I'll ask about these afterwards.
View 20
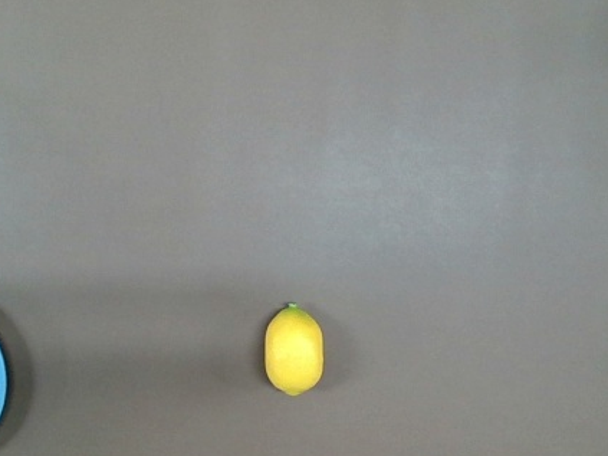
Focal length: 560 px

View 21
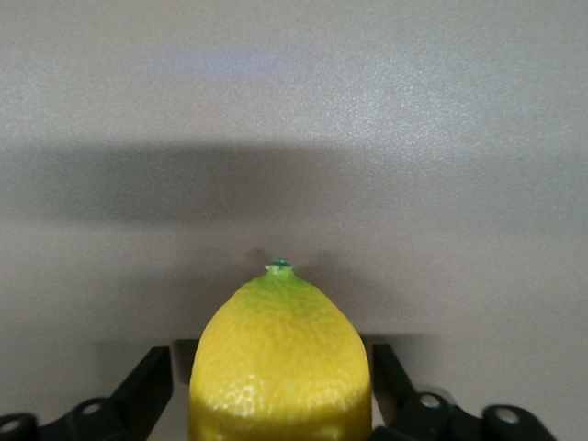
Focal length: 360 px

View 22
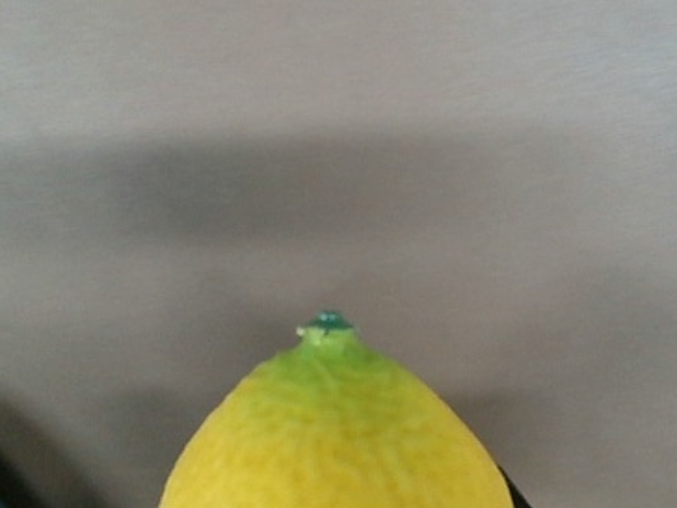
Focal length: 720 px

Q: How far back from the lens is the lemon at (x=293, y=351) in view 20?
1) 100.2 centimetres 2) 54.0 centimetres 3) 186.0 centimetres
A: 2) 54.0 centimetres
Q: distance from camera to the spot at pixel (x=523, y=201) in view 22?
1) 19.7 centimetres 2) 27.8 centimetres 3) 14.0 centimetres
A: 1) 19.7 centimetres
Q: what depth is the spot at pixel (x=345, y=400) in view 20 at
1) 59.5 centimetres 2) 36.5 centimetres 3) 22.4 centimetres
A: 1) 59.5 centimetres
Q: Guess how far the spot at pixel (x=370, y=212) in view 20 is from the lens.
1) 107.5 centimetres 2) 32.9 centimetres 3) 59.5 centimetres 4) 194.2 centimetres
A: 3) 59.5 centimetres
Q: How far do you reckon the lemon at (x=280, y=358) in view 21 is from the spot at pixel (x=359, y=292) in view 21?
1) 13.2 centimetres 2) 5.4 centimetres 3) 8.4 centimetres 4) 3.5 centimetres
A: 2) 5.4 centimetres
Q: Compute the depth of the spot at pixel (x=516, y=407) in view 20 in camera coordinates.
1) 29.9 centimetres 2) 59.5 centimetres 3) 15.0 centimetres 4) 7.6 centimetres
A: 2) 59.5 centimetres
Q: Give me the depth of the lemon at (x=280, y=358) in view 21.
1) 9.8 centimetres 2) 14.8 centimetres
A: 1) 9.8 centimetres
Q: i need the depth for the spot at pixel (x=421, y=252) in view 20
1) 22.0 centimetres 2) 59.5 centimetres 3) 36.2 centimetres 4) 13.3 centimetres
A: 2) 59.5 centimetres
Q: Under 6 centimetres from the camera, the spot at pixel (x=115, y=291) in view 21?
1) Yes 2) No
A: 2) No
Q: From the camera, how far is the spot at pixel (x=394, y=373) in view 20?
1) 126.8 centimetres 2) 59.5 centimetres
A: 2) 59.5 centimetres
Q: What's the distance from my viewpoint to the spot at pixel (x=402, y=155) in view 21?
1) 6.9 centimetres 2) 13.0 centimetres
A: 2) 13.0 centimetres
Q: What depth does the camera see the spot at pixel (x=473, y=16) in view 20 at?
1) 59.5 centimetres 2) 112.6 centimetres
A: 1) 59.5 centimetres
